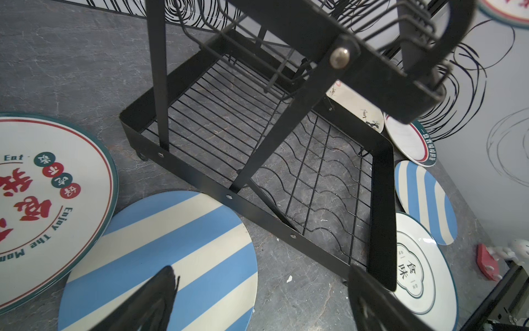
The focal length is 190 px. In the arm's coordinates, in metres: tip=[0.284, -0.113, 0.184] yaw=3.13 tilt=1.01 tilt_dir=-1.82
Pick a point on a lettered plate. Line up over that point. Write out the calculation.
Lettered plate: at (57, 169)
Where the gripper would land: (212, 276)
Error right in the picture ≈ -0.197 m
Error up in the picture ≈ 0.108 m
Picture right, in the arm's axes = (cos(yaw), sin(yaw)) = (cos(3.13), sin(3.13)) = (-1.000, 0.012)
Picture up, in the arm's axes = (-sin(yaw), cos(yaw)) = (-0.012, -1.000)
Move = error right × picture right + error up × picture up = -0.197 × (-1.000, 0.012) + 0.108 × (-0.012, -1.000) = (0.196, -0.110) m
Target = tip + move = (0.284, -0.113) + (0.196, -0.110) = (0.480, -0.223) m
Distance to move = √(0.196² + (-0.110)²) = 0.225 m
Lined up before the move (within 0.02 m)? 0.225 ≥ 0.02, so no
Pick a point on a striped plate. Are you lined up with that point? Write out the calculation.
Striped plate: at (177, 229)
Where the gripper would land: (212, 276)
Error right in the picture ≈ -0.053 m
Error up in the picture ≈ 0.052 m
Picture right, in the arm's axes = (cos(yaw), sin(yaw)) = (cos(3.13), sin(3.13)) = (-1.000, 0.012)
Picture up, in the arm's axes = (-sin(yaw), cos(yaw)) = (-0.012, -1.000)
Move = error right × picture right + error up × picture up = -0.053 × (-1.000, 0.012) + 0.052 × (-0.012, -1.000) = (0.052, -0.053) m
Target = tip + move = (0.284, -0.113) + (0.052, -0.053) = (0.336, -0.166) m
Distance to move = √(0.052² + (-0.053)²) = 0.074 m
Lined up (within 0.02 m)? 0.074 ≥ 0.02, so no
